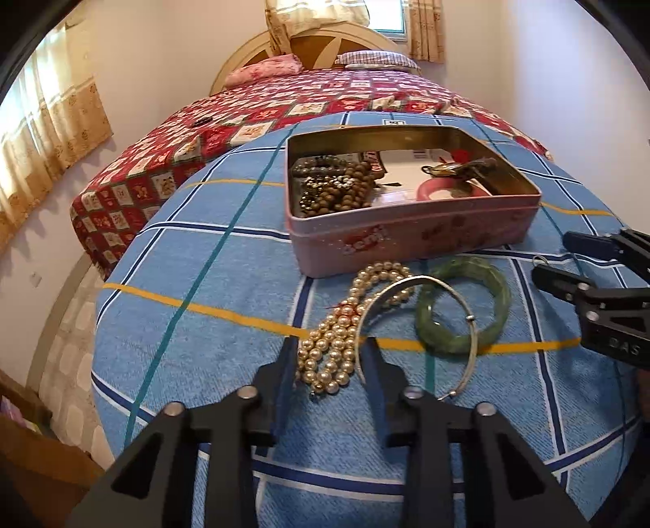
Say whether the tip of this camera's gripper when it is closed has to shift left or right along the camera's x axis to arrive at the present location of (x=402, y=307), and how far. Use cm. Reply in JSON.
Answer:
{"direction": "right", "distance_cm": 4.5}

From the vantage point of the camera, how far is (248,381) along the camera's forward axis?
118 millimetres

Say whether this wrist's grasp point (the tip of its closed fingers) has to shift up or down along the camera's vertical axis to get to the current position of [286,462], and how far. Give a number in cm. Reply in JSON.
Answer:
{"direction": "down", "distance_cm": 4.7}

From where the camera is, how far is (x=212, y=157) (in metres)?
0.46

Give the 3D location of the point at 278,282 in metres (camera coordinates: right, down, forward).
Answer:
(-0.033, 0.002, 0.163)

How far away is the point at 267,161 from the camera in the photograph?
0.902ft

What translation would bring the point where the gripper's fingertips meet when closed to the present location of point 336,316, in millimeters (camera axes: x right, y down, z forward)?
(5, -14, 10)

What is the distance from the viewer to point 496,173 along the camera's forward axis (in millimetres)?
189

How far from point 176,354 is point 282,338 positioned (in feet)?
0.22

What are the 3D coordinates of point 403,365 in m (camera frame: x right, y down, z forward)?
(0.040, 0.046, 0.123)

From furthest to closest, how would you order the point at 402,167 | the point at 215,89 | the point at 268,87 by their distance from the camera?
1. the point at 215,89
2. the point at 268,87
3. the point at 402,167

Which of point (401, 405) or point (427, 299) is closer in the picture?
point (401, 405)

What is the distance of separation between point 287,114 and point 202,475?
0.59 metres

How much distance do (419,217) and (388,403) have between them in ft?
0.35

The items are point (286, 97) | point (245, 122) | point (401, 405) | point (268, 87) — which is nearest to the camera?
point (401, 405)

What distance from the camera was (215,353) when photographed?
0.13 metres

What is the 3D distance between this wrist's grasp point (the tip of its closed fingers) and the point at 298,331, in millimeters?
20

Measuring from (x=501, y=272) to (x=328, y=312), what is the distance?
0.13 metres

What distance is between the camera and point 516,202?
135mm

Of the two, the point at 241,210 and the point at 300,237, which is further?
the point at 241,210

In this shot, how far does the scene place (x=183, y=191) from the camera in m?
0.26

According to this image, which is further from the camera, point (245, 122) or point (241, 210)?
point (245, 122)

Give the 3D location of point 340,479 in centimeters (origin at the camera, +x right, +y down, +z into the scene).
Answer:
(0.5, 8.7, 8.4)

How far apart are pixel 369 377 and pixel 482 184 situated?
0.23 m

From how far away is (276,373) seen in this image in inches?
3.48

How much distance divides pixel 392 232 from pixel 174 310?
0.490 ft

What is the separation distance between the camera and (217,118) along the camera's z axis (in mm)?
635
